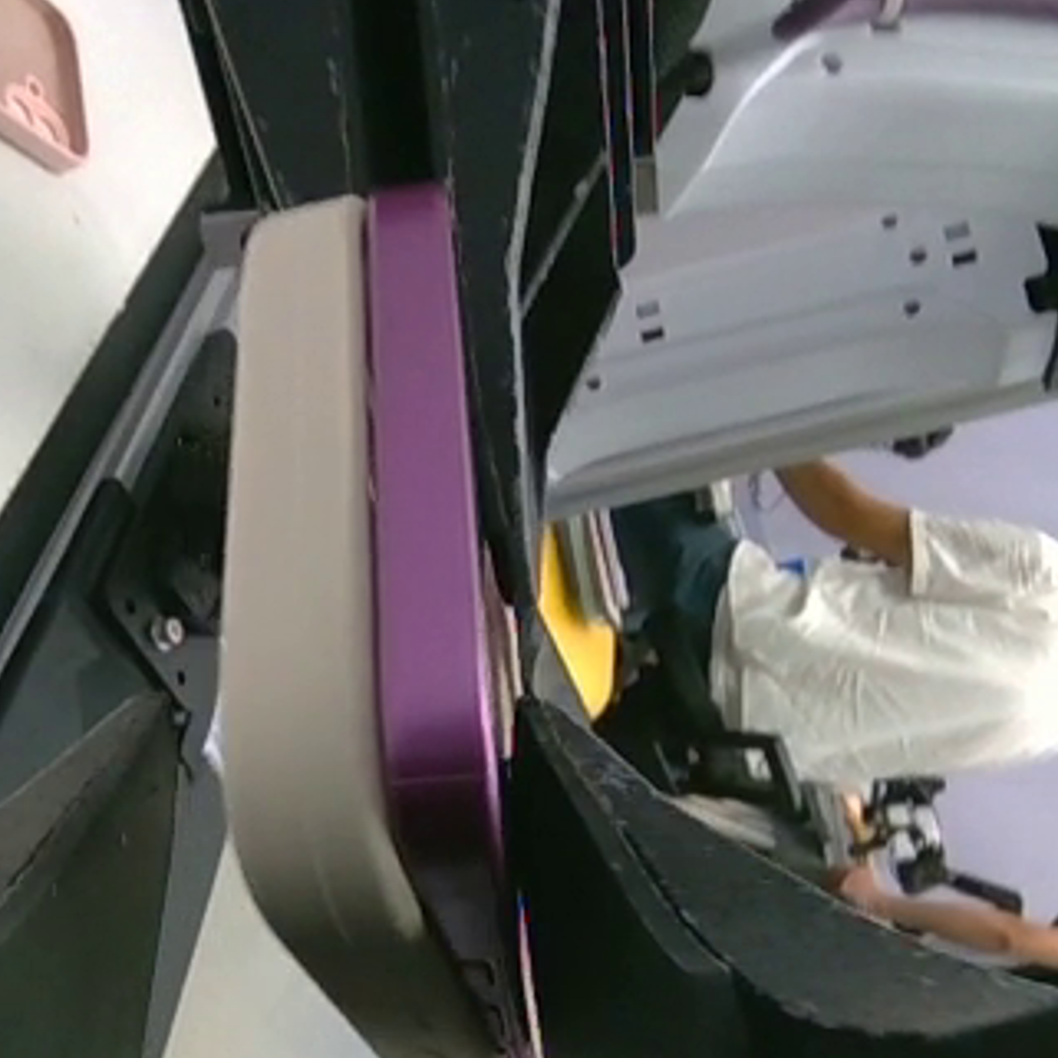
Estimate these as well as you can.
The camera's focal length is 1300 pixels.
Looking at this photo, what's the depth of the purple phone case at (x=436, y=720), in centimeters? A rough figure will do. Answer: Around 10 centimeters.
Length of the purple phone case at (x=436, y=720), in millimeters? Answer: Around 77 millimeters.
